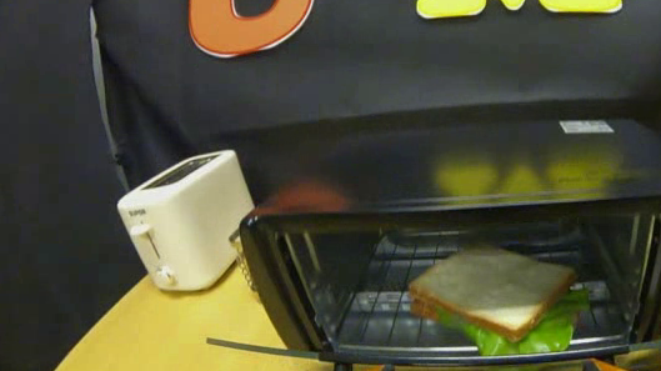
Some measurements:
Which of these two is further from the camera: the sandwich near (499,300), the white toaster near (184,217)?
white toaster

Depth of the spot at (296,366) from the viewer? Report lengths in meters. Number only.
0.347

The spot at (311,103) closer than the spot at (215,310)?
No

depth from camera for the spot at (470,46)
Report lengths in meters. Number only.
0.530

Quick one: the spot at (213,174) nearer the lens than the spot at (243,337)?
No

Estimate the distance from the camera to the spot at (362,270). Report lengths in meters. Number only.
0.376

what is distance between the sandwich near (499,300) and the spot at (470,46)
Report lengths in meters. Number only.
0.438

